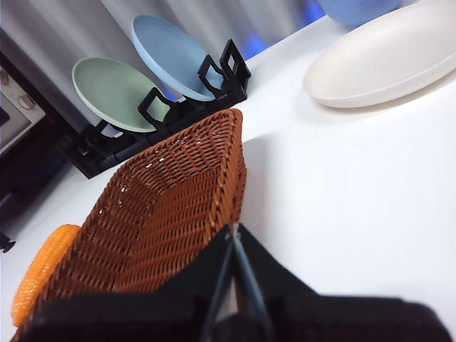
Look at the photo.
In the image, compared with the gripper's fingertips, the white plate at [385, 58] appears higher.
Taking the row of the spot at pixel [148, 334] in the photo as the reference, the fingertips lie above it.
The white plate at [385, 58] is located 37.4 centimetres from the end effector's fingertips.
